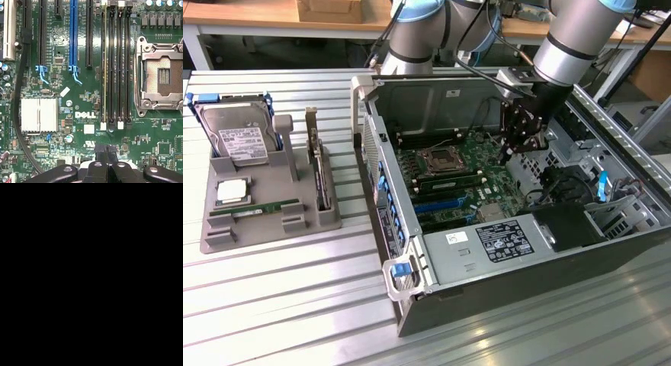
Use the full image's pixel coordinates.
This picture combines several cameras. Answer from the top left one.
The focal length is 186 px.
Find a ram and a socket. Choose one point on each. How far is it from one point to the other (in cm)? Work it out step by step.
Ram: pixel (105, 59), depth ≈ 23.6 cm
Socket: pixel (164, 75), depth ≈ 23.6 cm
Gap in the image plane ≈ 7.8 cm
Depth gap = 23.6 - 23.6 = 0.0 cm
Distance = √(gap in the image plane² + depth gap²) = √(7.8² + 0.0²) = 7.8 cm
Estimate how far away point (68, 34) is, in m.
0.24
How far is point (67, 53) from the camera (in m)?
0.24
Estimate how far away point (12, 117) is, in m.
0.24
